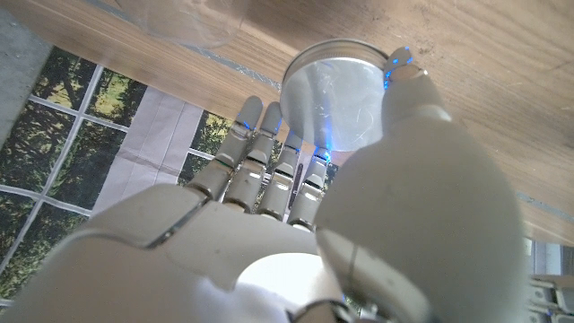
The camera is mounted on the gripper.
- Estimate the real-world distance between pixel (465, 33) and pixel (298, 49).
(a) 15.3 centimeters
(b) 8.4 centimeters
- (a) 15.3 centimeters
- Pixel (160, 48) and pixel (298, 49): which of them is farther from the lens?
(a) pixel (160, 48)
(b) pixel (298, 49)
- (a) pixel (160, 48)
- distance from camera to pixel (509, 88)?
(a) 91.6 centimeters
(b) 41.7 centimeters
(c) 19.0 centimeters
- (c) 19.0 centimeters
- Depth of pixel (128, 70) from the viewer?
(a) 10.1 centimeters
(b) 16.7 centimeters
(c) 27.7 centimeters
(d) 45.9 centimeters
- (d) 45.9 centimeters
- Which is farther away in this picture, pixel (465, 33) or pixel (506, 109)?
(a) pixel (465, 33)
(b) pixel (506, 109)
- (b) pixel (506, 109)
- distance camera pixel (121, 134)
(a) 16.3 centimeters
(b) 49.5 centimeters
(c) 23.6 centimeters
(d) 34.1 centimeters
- (b) 49.5 centimeters
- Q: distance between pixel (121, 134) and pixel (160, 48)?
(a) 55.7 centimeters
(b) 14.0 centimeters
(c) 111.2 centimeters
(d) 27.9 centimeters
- (d) 27.9 centimeters
